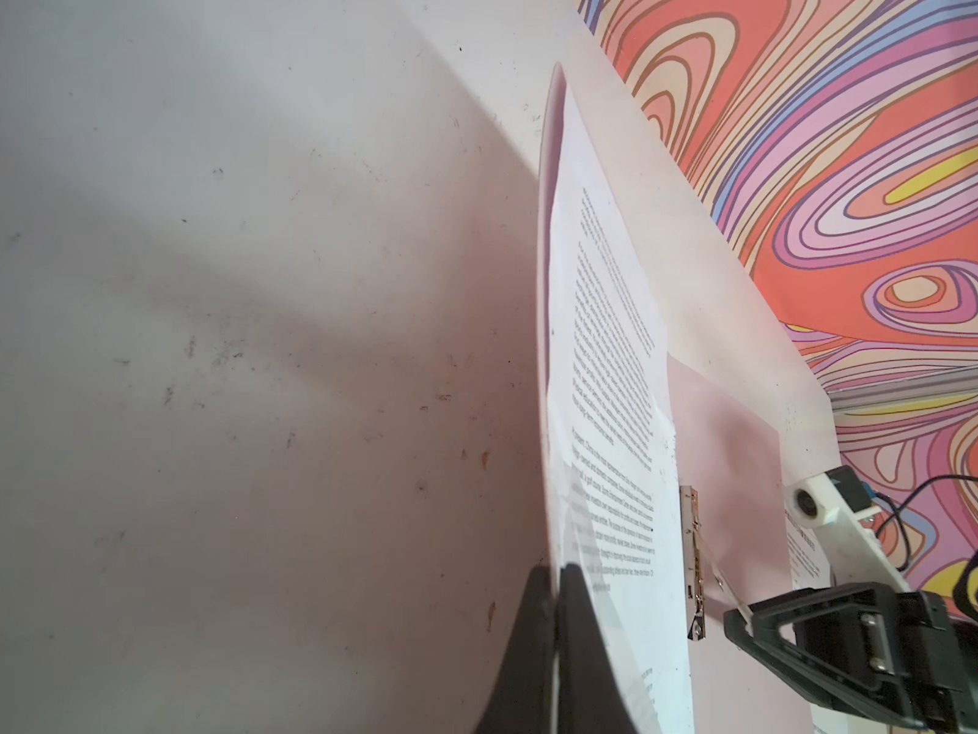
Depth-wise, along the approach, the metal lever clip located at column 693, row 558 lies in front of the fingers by 14.9 cm.
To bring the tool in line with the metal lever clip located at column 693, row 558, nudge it right.
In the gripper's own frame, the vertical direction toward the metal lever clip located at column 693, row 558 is down.
